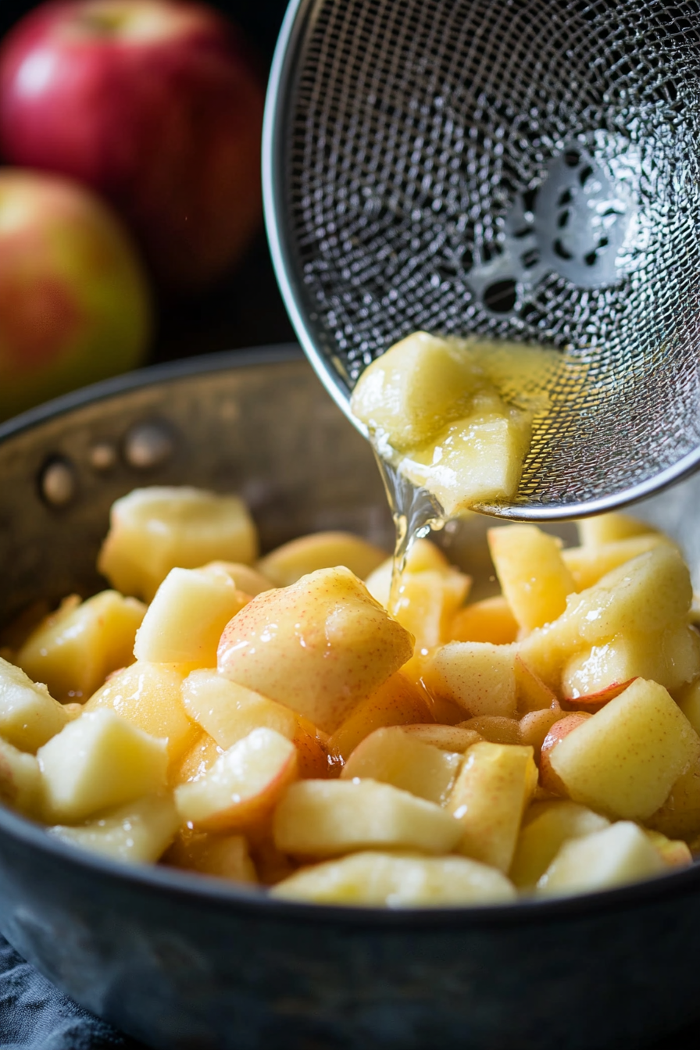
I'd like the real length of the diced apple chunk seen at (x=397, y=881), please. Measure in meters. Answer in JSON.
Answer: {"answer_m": 0.045}
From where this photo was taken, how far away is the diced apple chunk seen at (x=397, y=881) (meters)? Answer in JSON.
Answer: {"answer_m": 0.327}
